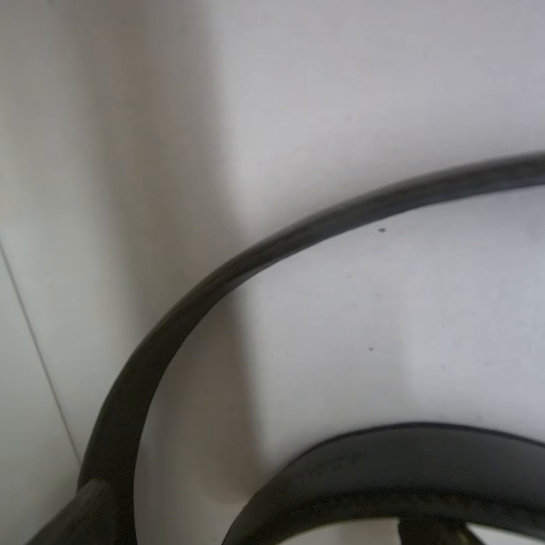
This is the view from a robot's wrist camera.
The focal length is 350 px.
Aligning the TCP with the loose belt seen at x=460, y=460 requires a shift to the right.
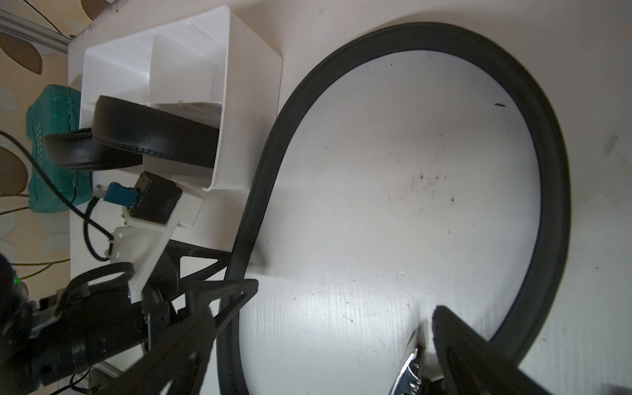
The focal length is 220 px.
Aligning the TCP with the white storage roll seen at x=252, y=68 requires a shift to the left.
